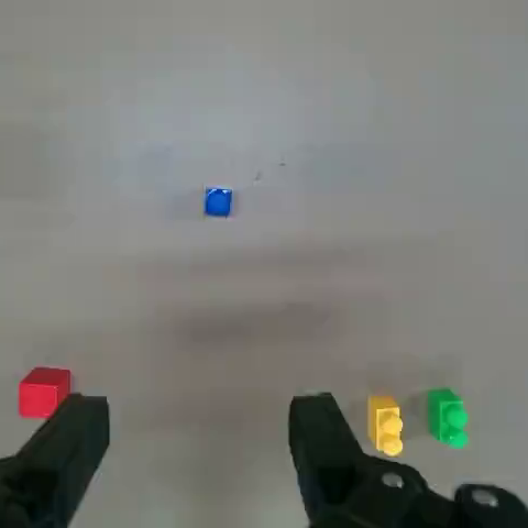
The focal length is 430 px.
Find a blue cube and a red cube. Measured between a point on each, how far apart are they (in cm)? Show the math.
Blue cube: at (217, 198), depth ≈ 50.9 cm
Red cube: at (45, 387), depth ≈ 53.7 cm
Difference across the image ≈ 32.1 cm
Depth difference = 53.7 − 50.9 = 2.8 cm
Total distance = √(difference across the image² + depth difference²) = √(32.1² + 2.8²) = 32.2 cm
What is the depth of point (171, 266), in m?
0.56
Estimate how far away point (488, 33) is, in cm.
51.6
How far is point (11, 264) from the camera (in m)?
0.56
